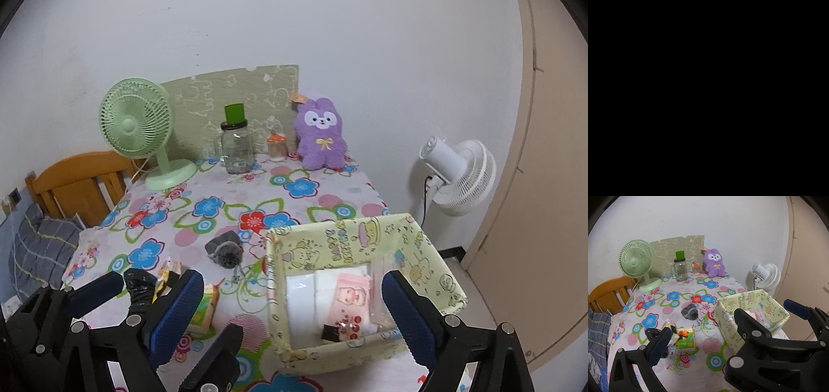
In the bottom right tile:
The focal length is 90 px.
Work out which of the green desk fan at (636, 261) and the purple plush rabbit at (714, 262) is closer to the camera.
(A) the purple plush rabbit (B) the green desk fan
B
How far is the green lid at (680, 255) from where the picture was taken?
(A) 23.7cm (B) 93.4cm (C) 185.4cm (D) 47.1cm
D
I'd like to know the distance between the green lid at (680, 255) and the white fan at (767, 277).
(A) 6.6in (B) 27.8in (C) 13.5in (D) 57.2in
B
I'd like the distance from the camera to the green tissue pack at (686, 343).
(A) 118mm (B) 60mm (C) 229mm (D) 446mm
C
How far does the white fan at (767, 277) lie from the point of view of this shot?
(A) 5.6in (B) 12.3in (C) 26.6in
C
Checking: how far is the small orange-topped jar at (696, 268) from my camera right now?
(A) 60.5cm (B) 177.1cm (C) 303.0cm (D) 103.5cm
A
